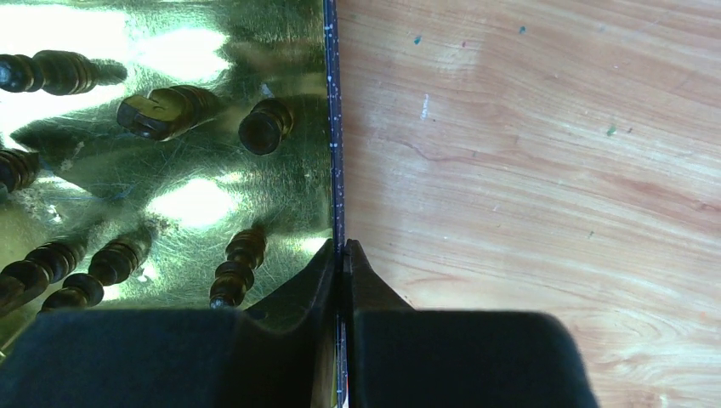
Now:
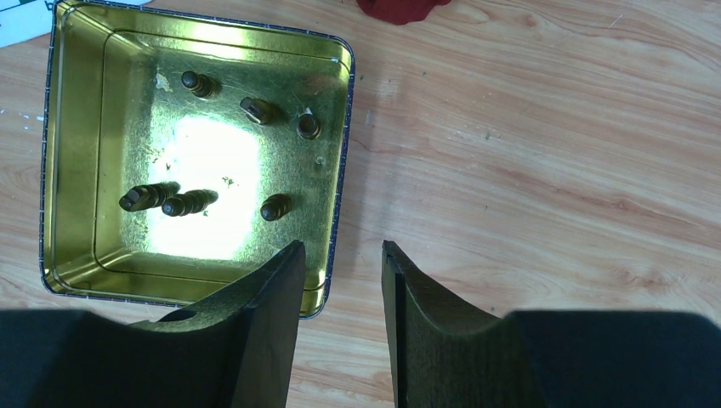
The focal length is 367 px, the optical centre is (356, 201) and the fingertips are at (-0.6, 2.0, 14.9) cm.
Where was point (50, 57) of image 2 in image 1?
out of view
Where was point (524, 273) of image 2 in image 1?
[629, 314]
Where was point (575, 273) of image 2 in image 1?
[700, 312]
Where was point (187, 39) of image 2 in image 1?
out of view
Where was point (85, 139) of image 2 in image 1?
out of view
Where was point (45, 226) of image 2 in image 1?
out of view
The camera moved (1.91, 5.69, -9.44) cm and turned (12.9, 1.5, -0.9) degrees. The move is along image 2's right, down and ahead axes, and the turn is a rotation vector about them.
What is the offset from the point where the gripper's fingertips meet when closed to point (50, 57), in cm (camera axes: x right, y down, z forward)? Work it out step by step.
Match in image 1: out of view, so can't triangulate
Depth ≈ 19.9 cm
Right of the camera ≈ -16.8 cm
Down from the camera ≈ -7.9 cm
From the fingertips = (right, down, depth) − fingertips = (-16.8, -7.9, 19.9) − (-0.6, 2.0, 14.9) = (-16.2, -9.9, 5.0) cm
Between the fingers? no
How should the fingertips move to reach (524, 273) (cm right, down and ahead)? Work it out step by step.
Match in image 1: (629, 314)
Lens distortion: small
Corrected for the turn = (629, 314) rotated by (-12.9, -1.5, 0.9) degrees = (639, 414)
Shift in y = 414 − 273 = 141 px
Pixels from centre = 414 − 201 = 213 px
Depth = (focal length × move down − pixels from centre × move ahead) / shift = (367 × 5.69 − 213 × (-9.44)) / 141 = (2088.23 − (-2010.72)) / 141 = 4098.95 / 141 = 29.1 cm
Right of the camera = (x − centre x) × depth / focal length = (524 − 356) × 29.1 / 367 = 13.3 cm
Down from the camera = (y − centre y) × depth / focal length = (273 − 201) × 29.1 / 367 = 5.7 cm
From the fingertips = (right, down, depth) − fingertips = (13.3, 5.7, 29.1) − (-0.6, 2.0, 14.9) = (13.9, 3.7, 14.2) cm
Between the fingers? no
